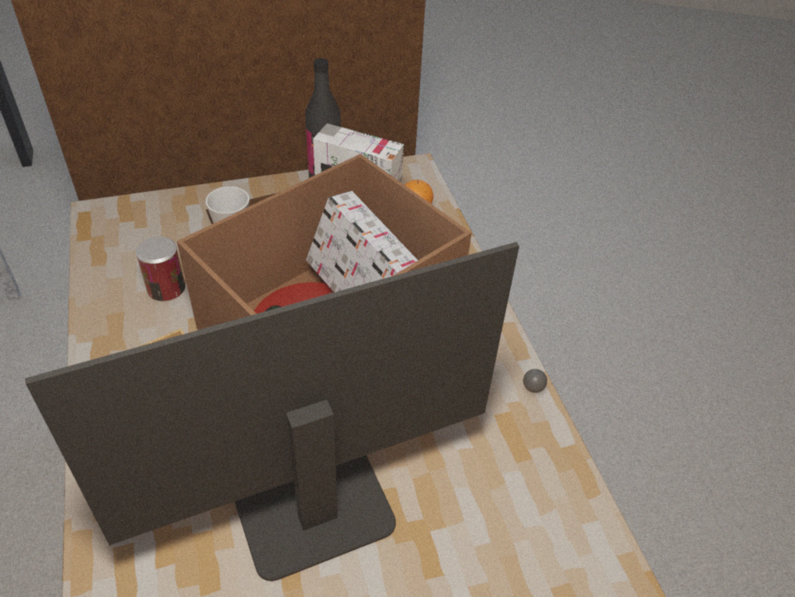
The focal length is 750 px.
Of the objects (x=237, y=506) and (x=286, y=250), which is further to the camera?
(x=286, y=250)

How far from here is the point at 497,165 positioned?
3.180 metres

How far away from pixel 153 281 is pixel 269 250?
22.7cm

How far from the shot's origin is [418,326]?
0.944 meters

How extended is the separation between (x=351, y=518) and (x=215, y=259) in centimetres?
51.1

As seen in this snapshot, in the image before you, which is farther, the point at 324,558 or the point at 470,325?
the point at 324,558

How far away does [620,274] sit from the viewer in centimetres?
274.1

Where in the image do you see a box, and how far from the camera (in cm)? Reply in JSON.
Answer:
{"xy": [355, 246], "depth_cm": 133.8}

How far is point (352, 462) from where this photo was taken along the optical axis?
3.986 feet

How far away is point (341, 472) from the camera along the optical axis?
1.201 m

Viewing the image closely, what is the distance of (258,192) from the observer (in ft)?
5.595

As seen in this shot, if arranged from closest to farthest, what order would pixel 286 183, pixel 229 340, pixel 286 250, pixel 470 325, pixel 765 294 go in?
pixel 229 340
pixel 470 325
pixel 286 250
pixel 286 183
pixel 765 294

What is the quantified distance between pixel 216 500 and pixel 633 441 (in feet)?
5.076

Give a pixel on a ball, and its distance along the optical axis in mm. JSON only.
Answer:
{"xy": [535, 380], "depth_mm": 1310}

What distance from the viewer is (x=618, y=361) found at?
2.452 m

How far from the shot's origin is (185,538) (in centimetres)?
112.5

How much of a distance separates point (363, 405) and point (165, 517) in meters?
0.303

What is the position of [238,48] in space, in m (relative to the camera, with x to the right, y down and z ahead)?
(-0.352, -0.553, 1.664)

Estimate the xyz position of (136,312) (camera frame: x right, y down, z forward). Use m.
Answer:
(-0.500, 0.026, 1.437)
